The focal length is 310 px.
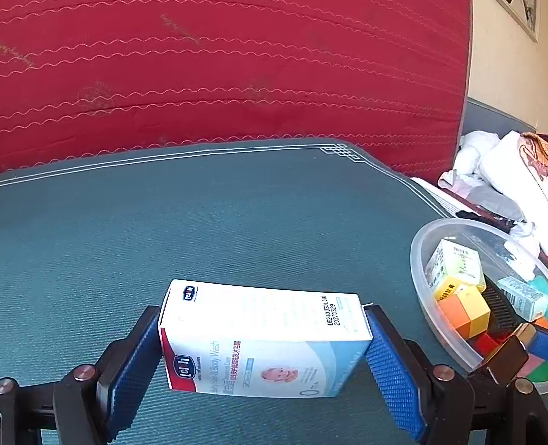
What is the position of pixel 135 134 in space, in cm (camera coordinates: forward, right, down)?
(49.5, -24.8, -16.0)

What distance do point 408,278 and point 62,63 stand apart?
23.37 inches

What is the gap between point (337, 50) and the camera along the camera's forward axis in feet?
2.04

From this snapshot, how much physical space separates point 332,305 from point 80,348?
17.9 centimetres

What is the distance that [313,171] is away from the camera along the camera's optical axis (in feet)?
1.51

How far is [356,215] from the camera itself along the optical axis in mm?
372

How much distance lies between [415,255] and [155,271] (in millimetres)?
231

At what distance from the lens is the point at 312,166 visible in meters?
0.48

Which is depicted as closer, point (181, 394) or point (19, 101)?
point (181, 394)

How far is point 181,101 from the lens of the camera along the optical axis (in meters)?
0.51

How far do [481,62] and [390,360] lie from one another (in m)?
1.97

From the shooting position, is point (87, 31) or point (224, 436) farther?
point (87, 31)

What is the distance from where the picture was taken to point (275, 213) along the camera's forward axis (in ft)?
1.14

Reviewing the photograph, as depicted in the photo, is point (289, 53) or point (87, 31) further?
point (289, 53)

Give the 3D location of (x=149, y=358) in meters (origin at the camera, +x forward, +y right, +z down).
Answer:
(0.087, -0.040, 0.044)

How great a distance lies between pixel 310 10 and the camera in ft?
1.79

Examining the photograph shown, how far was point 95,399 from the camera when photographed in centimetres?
5.9
